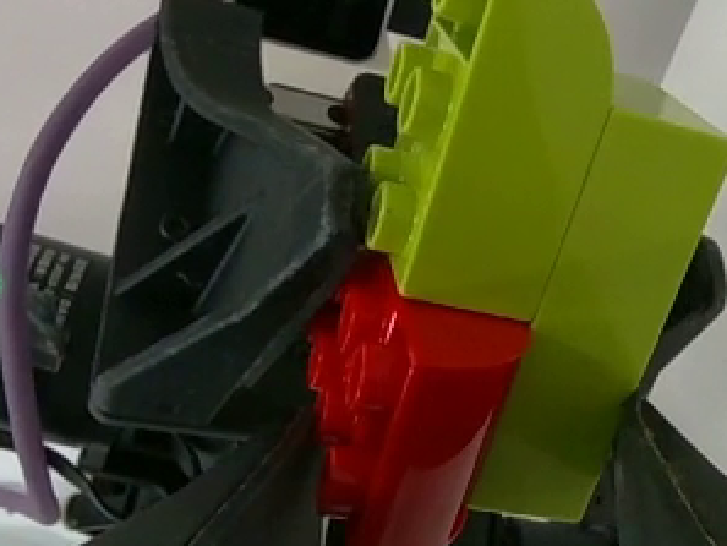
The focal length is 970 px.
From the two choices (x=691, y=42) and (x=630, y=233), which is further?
(x=691, y=42)

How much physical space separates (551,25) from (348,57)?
169 millimetres

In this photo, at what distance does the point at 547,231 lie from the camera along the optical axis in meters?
0.129

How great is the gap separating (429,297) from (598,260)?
2.4 cm

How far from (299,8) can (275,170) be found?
12.8 cm

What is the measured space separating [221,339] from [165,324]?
4.0 centimetres

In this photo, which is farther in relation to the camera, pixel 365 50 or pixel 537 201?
pixel 365 50

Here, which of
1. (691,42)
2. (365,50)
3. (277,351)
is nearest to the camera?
(277,351)

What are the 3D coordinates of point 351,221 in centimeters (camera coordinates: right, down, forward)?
(-0.1, -0.7, 13.7)

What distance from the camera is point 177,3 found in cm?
22.7

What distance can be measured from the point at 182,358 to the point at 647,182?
86 millimetres

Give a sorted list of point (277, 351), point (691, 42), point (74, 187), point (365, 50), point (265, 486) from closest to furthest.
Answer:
point (265, 486) < point (277, 351) < point (365, 50) < point (691, 42) < point (74, 187)

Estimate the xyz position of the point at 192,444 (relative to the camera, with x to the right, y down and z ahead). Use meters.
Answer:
(-0.052, 0.053, 0.309)

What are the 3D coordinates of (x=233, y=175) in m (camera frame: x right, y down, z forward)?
(-0.024, -0.018, 0.189)

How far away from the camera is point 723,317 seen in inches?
17.35

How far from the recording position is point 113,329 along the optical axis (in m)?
0.197

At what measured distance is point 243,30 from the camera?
22.6cm

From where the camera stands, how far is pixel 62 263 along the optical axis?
28.1 cm

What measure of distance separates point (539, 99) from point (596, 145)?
0.033 ft

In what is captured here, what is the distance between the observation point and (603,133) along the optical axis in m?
0.124

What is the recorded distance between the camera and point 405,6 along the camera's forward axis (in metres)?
0.277

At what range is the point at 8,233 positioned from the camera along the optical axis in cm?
26.8

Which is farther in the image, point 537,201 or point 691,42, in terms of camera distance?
point 691,42
